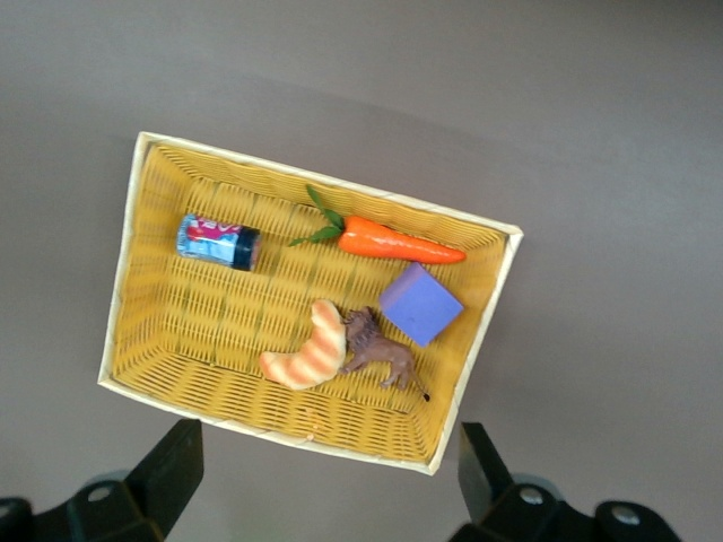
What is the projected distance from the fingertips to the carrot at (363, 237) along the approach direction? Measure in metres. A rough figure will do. The carrot at (363, 237) is 0.31 metres ahead.
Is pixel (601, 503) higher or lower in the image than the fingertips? Pixel (601, 503) is lower in the image.
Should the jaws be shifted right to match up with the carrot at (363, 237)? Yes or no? Yes
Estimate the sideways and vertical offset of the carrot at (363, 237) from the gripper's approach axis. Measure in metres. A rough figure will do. To center the carrot at (363, 237) on the tool axis, the gripper moves 0.01 metres right and 0.06 metres up.
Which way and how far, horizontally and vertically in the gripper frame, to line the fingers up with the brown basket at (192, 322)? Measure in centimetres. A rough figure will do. The gripper should go 19 centimetres left and 4 centimetres down.
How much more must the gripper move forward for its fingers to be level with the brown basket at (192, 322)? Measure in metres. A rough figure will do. 0.35 metres ahead.
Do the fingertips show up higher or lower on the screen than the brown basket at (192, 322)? The fingertips are lower in the image.
